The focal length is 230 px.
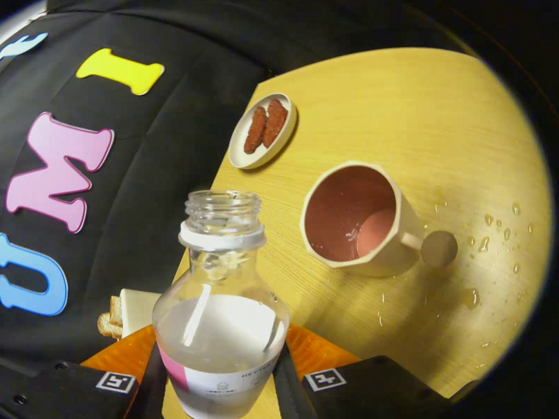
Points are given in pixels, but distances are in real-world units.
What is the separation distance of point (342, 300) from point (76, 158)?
2.457 ft

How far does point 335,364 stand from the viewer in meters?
0.081

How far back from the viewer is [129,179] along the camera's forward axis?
565 mm

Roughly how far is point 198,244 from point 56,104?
81.6cm

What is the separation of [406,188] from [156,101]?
741 mm

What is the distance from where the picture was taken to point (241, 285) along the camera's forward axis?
0.286 feet

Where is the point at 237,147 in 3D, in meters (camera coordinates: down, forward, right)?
(-0.182, 0.558, -0.100)

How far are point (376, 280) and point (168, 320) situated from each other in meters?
0.204

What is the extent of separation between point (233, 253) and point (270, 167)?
0.398 m

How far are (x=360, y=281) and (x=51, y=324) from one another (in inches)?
36.09

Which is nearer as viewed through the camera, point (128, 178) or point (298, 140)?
point (298, 140)

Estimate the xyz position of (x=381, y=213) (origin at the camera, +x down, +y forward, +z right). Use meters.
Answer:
(0.002, 0.217, 0.105)

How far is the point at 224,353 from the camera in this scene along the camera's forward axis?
72mm

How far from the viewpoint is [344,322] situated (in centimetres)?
21.6

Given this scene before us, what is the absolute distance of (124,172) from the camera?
55.4cm

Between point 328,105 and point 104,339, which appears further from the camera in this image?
point 104,339

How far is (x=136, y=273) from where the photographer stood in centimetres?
58.6

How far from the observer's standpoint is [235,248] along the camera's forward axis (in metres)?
0.081

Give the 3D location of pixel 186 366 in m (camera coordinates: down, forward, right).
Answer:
(0.077, 0.069, -0.035)

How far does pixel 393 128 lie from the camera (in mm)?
262

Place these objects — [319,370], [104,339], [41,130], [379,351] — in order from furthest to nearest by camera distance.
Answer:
[104,339]
[41,130]
[379,351]
[319,370]

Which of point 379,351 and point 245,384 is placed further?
point 379,351

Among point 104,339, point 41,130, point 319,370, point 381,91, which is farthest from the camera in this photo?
point 104,339
